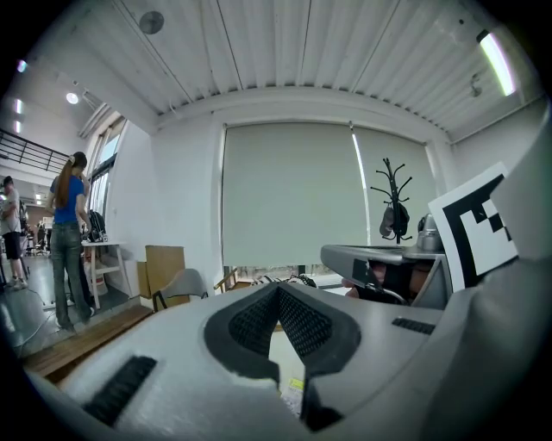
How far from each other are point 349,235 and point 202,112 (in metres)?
2.469

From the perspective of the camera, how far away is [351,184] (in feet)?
4.648

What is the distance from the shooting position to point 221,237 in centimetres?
144.4

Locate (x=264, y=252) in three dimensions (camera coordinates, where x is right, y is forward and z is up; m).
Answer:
(-0.131, 1.419, -0.367)

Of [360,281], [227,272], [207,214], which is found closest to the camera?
[360,281]

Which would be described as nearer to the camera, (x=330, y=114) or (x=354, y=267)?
(x=354, y=267)

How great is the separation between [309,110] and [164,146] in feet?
6.586

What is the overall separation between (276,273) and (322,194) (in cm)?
115.8

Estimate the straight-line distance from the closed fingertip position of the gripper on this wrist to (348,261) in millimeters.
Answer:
69

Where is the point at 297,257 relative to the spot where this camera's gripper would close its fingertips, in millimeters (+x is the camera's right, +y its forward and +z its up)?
(234, 1290, -369)

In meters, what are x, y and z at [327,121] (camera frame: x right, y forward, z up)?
(0.689, 1.443, 1.339)

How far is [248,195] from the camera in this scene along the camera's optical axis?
1.459 m

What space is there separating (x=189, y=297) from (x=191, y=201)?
111.4 cm

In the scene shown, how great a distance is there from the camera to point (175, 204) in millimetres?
1283

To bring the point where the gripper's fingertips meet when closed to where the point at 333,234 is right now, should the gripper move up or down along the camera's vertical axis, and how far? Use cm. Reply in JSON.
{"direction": "down", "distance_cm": 11.4}

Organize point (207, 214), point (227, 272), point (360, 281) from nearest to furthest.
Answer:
point (360, 281)
point (207, 214)
point (227, 272)

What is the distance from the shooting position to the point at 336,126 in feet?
4.800

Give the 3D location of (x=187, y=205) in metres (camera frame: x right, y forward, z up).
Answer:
(-0.978, 1.277, 0.161)

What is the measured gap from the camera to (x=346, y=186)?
4.653 feet

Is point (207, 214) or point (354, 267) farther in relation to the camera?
point (207, 214)

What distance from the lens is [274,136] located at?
1487mm

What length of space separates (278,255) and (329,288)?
30.05 inches

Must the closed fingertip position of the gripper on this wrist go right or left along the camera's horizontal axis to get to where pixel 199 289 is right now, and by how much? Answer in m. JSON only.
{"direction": "left", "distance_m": 0.807}

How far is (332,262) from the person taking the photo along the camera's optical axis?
145 millimetres

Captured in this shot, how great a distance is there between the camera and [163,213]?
4.207ft

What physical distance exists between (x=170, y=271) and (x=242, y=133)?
194.6 cm
